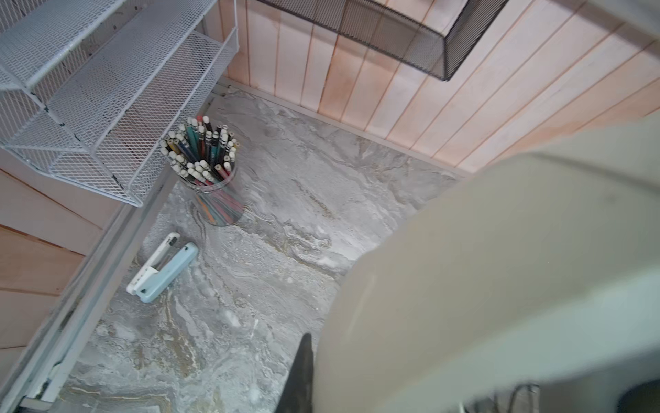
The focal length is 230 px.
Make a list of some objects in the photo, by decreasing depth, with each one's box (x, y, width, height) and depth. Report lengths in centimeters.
mesh pencil cup: [182, 164, 63, 62]; 38.1 cm
light blue stapler: [126, 232, 72, 71]; 37.6 cm

